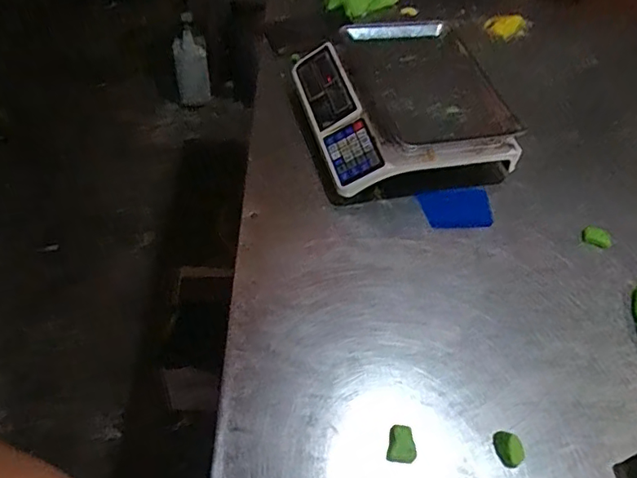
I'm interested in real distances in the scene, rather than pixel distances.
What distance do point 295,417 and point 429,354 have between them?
20.2cm

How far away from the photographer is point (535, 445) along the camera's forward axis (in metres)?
0.675

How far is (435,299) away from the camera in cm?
78.5

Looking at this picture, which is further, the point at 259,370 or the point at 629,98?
the point at 629,98

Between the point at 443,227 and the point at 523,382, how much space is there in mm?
265

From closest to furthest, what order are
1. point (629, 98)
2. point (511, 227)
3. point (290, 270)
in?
point (290, 270), point (511, 227), point (629, 98)

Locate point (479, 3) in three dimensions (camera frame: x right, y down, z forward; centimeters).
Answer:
(37.5, -54.9, 123.6)

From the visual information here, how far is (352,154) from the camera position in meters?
0.851

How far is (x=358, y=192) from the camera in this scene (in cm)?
84.1

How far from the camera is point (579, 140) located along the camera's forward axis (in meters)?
1.043

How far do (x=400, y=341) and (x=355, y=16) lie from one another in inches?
28.70

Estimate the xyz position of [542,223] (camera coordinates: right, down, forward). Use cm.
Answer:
(37.4, -2.6, 88.3)

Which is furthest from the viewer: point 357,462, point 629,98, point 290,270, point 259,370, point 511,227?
point 629,98

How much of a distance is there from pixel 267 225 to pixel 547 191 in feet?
1.629

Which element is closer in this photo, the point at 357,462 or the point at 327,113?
the point at 357,462

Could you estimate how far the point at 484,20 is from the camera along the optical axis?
3.859 ft

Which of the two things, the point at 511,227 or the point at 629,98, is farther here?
the point at 629,98

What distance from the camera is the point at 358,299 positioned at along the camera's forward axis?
77.4 cm

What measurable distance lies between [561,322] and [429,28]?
569mm

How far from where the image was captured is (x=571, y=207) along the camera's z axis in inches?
36.05

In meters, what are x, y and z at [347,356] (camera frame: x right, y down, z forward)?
(0.038, 0.159, 0.714)

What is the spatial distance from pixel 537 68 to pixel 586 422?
743 mm

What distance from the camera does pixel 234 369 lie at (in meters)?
0.697
